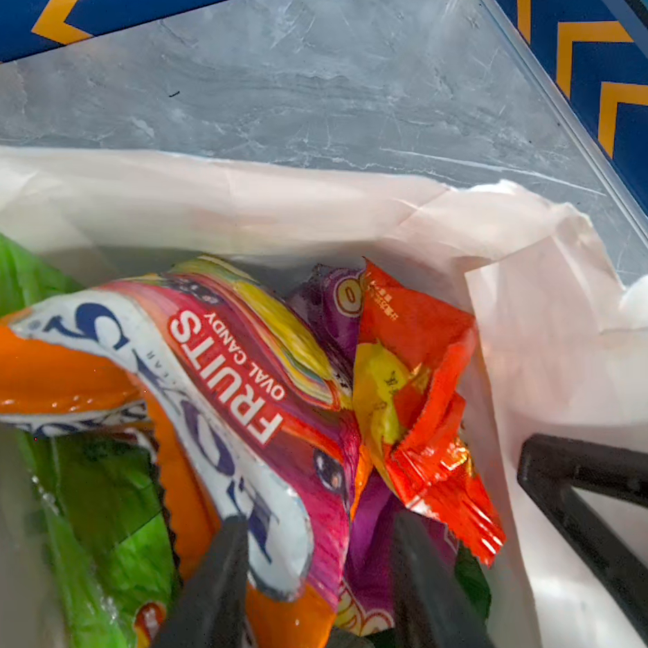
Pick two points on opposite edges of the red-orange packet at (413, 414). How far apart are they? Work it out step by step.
True size ≈ 3.6 cm
Opposite edges: (359, 422), (464, 408)
Apparent size = √((464 - 359)² + (422 - 408)²) = 106 px
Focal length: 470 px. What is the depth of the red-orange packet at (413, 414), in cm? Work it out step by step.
Distance = focal length · true size / apparent size = 470 · 3.6 / 106 = 16.0 cm
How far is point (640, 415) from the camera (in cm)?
11.9
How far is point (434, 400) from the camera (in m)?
0.151
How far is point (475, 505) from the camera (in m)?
0.147
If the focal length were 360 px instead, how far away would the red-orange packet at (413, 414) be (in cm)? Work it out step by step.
Distance = focal length · true size / apparent size = 360 · 3.6 / 106 = 12.2 cm
